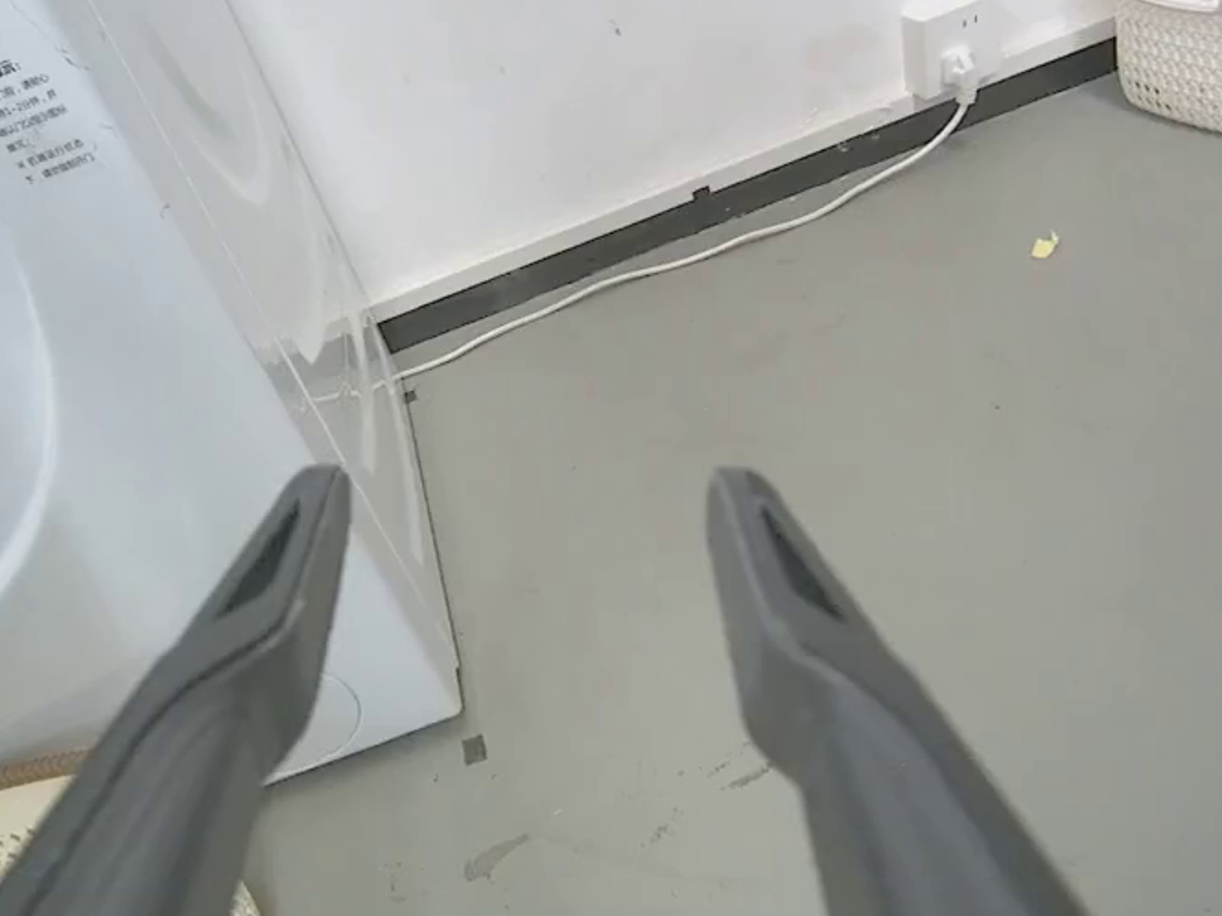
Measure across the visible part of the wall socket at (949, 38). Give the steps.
True size ~ 10.5 cm
Opposite edges: (904, 38), (1001, 38)
Apparent size = 1001 - 904 = 97 px
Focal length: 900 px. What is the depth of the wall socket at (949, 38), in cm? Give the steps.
Distance from the camera = focal length * true size / apparent size = 900 * 10.5 / 97 = 97.4 cm
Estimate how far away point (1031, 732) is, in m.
0.532
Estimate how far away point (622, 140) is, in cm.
97.4
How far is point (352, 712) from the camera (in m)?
0.599
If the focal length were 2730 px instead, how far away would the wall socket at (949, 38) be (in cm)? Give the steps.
Distance from the camera = focal length * true size / apparent size = 2730 * 10.5 / 97 = 295.5 cm
